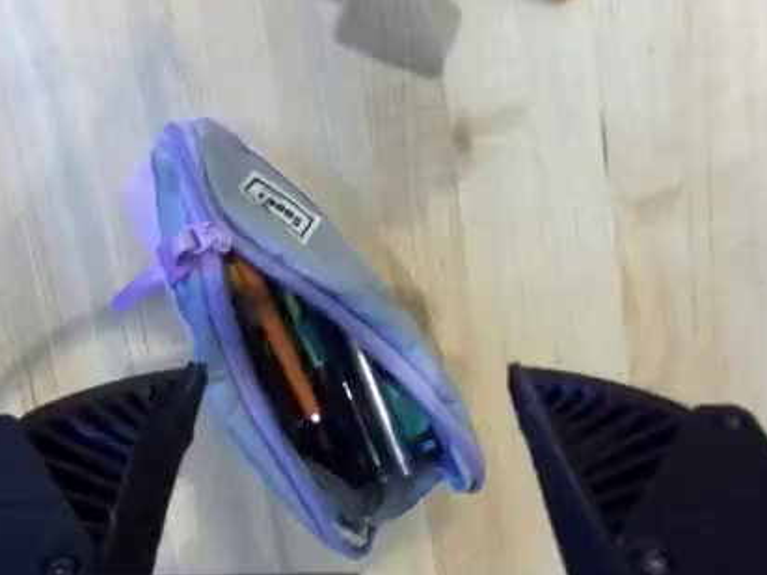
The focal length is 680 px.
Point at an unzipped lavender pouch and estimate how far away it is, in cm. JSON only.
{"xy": [222, 168], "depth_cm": 29.4}
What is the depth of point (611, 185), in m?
0.395
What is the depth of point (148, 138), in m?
0.351
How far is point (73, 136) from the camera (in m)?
0.345
